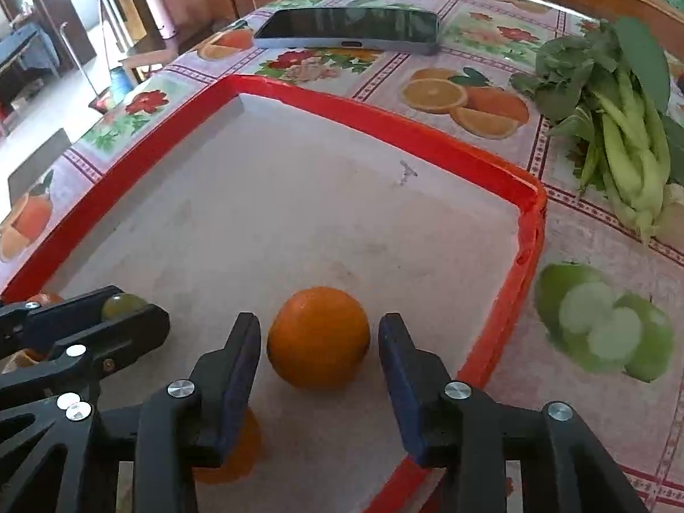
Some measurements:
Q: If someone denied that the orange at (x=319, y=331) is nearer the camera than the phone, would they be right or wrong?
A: wrong
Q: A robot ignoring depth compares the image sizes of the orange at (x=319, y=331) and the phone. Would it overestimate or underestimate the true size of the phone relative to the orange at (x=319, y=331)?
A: underestimate
